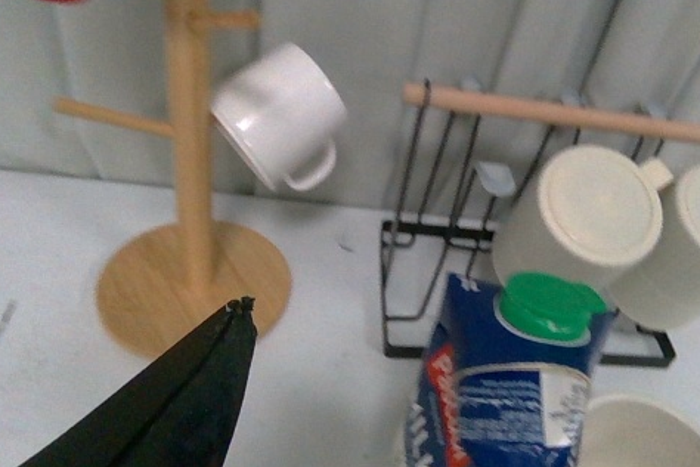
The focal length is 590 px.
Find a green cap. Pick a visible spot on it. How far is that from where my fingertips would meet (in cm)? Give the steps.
Where the fingertips would meet: at (481, 305), depth ≈ 10.2 cm
Green cap: at (545, 306), depth ≈ 19.5 cm
Ahead = object depth − fingertip depth = 19.5 − 10.2 = 9.3 cm
Right of the fingertips ≈ 2.9 cm
Down from the fingertips ≈ 2.0 cm
Total distance = √(ahead² + right² + down²) = √(9.3² + 2.9² + 2.0²) = 9.9 cm
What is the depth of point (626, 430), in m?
0.328
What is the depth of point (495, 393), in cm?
17.7
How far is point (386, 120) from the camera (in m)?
0.444
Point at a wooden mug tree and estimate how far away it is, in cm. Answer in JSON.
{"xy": [185, 268], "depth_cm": 39.3}
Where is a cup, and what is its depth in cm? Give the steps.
Position in the image: (279, 113)
Opposite edges: (243, 156), (331, 85)
Size in the image = √((331 − 243)² + (156 − 85)²) = 113 px
True size ≈ 6.7 cm
Distance from the camera = focal length × true size / size in the image = 590 × 6.7 / 113 = 35.0 cm
